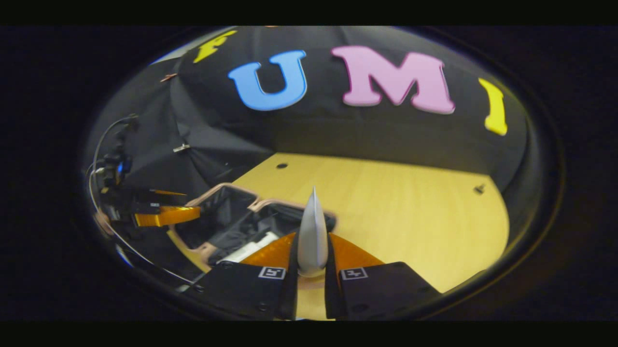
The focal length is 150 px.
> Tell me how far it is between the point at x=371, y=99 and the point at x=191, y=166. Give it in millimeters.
946 millimeters
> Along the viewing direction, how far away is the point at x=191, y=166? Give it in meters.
0.619 meters
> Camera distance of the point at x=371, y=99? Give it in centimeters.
36.0 centimeters
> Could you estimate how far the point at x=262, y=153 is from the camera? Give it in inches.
29.4 inches
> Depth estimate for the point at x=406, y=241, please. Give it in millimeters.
273 millimeters
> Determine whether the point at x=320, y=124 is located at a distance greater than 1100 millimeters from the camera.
no
